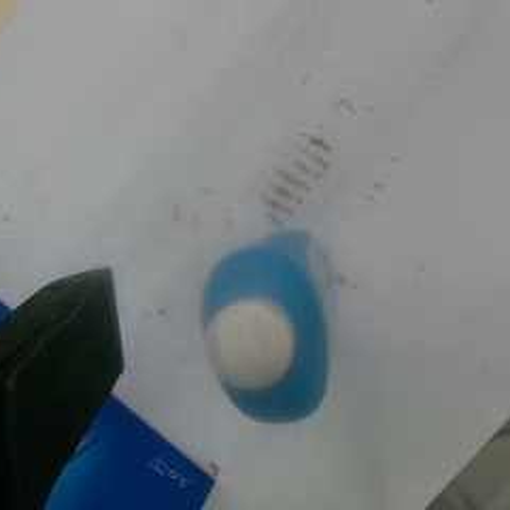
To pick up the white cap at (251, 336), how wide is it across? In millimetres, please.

32mm.

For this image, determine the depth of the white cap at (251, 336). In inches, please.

6.4in.

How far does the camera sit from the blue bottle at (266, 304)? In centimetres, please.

17.3cm.

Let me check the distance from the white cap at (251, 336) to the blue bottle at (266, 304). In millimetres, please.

16mm.

